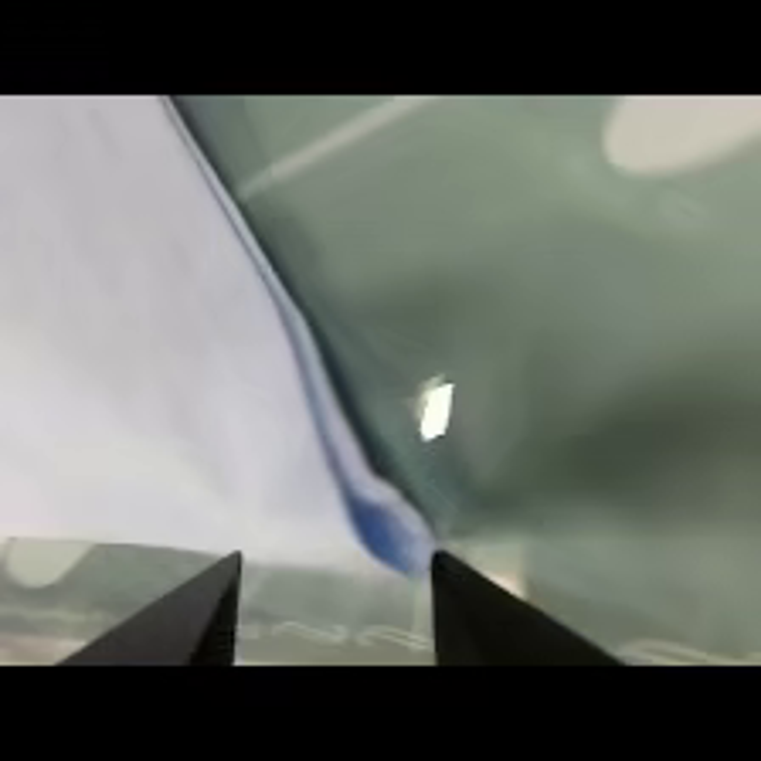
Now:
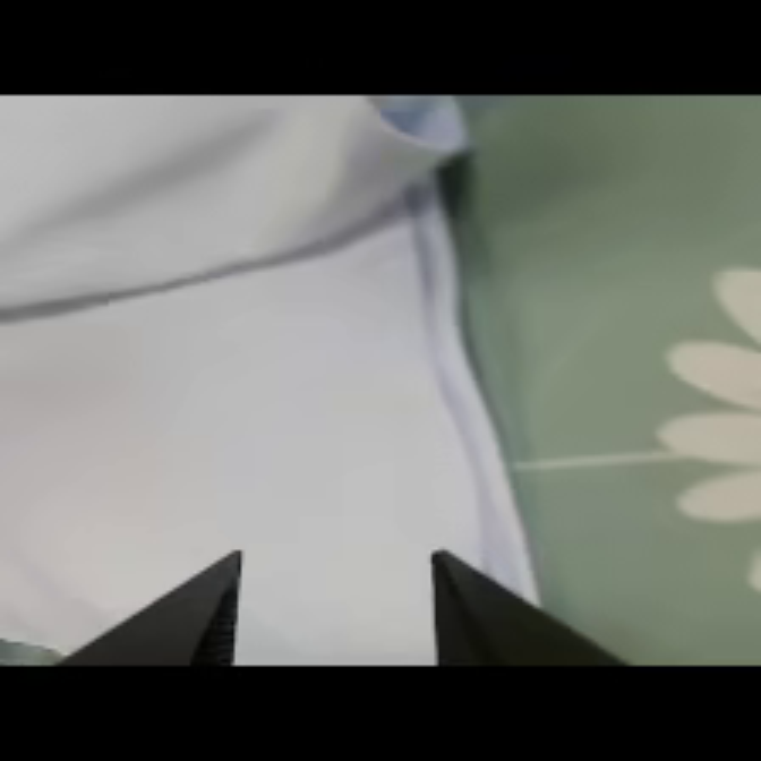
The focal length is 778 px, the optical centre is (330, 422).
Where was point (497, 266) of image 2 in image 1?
out of view
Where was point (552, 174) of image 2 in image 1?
out of view
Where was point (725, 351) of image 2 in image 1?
out of view
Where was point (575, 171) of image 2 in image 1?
out of view
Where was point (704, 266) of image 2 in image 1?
out of view
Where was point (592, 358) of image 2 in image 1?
out of view
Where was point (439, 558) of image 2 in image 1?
on the gripper
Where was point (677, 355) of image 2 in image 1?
out of view
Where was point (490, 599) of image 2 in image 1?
on the gripper
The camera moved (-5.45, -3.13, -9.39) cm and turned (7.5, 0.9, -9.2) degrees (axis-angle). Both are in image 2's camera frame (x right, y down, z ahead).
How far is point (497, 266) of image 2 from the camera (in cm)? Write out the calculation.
In image 1: out of view, so can't triangulate
Depth by eye ≈ 20.1 cm
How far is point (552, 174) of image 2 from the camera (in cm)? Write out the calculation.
In image 1: out of view, so can't triangulate
Depth by eye ≈ 18.2 cm
